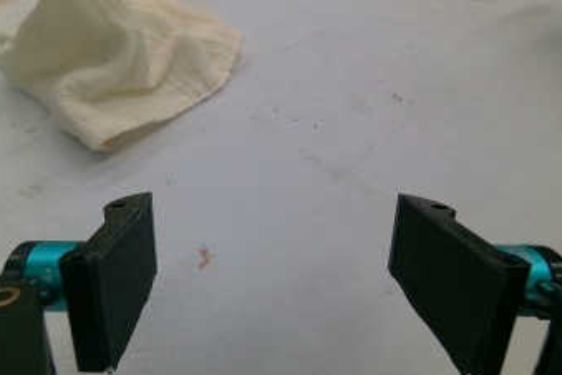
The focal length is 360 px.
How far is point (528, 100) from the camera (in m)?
0.268
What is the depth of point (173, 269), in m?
0.173
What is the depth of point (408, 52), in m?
0.309
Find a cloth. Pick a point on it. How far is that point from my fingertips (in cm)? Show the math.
Where the fingertips would meet: pixel (269, 223), depth ≈ 11.4 cm
Cloth: pixel (118, 62), depth ≈ 21.4 cm
Forward = object depth − fingertip depth = 21.4 − 11.4 = 10.0 cm
Right of the fingertips ≈ -8.2 cm
Down from the fingertips ≈ -8.9 cm
Straight-line distance = √(forward² + right² + down²) = √(10.0² + (-8.2)² + (-8.9)²) = 15.7 cm
